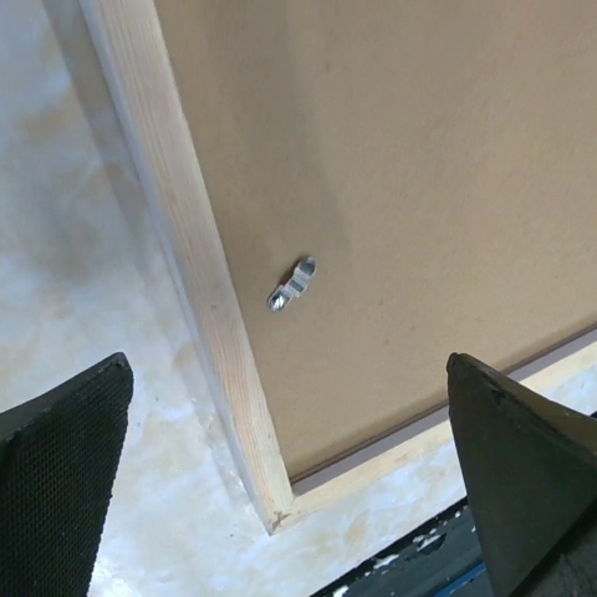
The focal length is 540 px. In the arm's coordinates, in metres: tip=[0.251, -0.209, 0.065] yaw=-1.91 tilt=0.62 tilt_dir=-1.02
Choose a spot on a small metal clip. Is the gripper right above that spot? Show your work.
Small metal clip: at (286, 291)
Spot straight below the gripper: (246, 318)
Error right in the picture: about 0.019 m
Error up in the picture: about 0.003 m
Picture right, in the arm's axes = (cos(yaw), sin(yaw)) = (cos(-1.91), sin(-1.91)) = (-0.333, -0.943)
Picture up, in the arm's axes = (-sin(yaw), cos(yaw)) = (0.943, -0.333)
Move = error right * picture right + error up * picture up = 0.019 * (-0.333, -0.943) + 0.003 * (0.943, -0.333) = (-0.003, -0.019) m
Goal = tip + move = (0.251, -0.209) + (-0.003, -0.019) = (0.248, -0.228) m
Distance to move = sqrt((-0.003)^2 + (-0.019)^2) = 0.019 m
Lined up (within 0.02 m)? 0.019 < 0.02, so yes
